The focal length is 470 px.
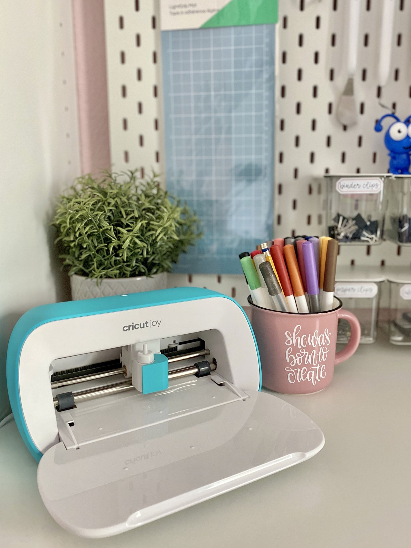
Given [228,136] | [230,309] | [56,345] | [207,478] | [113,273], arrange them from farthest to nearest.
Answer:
1. [228,136]
2. [113,273]
3. [230,309]
4. [56,345]
5. [207,478]

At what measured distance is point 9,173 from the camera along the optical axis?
1.95 ft

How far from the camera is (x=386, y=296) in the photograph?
812 millimetres

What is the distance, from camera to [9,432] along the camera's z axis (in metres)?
0.55

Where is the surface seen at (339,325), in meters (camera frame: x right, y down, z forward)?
(0.23, 0.09, 0.82)

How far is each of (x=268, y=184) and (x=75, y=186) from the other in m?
0.34

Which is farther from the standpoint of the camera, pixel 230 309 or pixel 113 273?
pixel 113 273

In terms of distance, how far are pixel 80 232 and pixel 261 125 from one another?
38 centimetres

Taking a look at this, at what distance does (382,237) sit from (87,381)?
0.54 meters

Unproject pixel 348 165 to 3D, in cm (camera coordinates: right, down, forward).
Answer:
(26, -20, 86)

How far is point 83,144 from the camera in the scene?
35.4 inches

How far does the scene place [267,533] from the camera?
15.2 inches

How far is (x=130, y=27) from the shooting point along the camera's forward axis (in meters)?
0.83

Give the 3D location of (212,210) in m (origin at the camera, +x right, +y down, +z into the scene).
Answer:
(0.01, -0.12, 0.86)

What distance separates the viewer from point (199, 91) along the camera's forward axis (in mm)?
827

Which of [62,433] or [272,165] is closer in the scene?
[62,433]

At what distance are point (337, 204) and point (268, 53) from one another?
0.28 m

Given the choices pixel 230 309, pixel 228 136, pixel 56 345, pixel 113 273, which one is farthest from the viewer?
pixel 228 136

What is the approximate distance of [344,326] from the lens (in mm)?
811

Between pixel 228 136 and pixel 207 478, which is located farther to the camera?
pixel 228 136

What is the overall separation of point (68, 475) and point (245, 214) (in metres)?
0.56

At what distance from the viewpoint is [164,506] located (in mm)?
382

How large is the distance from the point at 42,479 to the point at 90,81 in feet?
2.42
